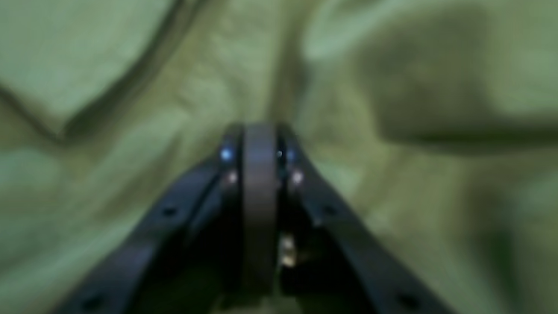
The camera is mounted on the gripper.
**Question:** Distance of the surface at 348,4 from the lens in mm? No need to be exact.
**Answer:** 156 mm

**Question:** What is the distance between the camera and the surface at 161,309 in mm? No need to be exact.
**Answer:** 71 mm

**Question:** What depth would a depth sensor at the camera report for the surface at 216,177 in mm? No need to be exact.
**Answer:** 96 mm

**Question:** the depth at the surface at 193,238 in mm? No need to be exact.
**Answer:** 80 mm

